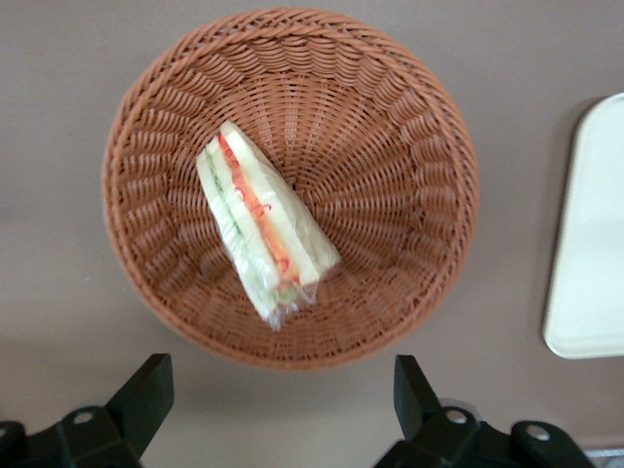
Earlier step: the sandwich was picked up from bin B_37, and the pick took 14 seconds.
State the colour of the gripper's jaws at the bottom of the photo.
The gripper's jaws are black.

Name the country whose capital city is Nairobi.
Kenya

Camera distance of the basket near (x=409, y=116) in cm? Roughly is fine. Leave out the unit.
29

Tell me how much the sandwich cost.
Can't tell the price from the photo

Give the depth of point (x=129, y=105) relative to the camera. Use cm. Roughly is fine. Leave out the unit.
27

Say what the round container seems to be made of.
Woven wicker or a wicker-like material

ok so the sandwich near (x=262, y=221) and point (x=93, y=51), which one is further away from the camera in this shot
point (x=93, y=51)

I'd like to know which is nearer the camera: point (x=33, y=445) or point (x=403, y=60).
point (x=33, y=445)

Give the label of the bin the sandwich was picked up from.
B_37

